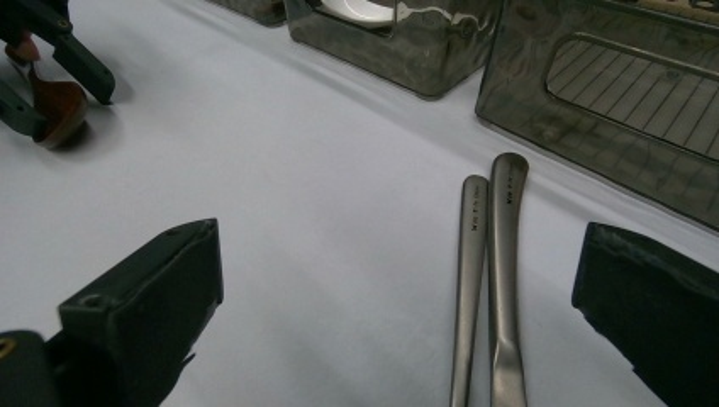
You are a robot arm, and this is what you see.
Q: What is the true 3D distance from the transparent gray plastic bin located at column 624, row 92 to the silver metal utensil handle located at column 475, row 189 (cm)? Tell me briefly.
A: Around 13.8 cm.
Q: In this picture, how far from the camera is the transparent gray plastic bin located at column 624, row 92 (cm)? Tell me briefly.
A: Estimated at 23.3 cm.
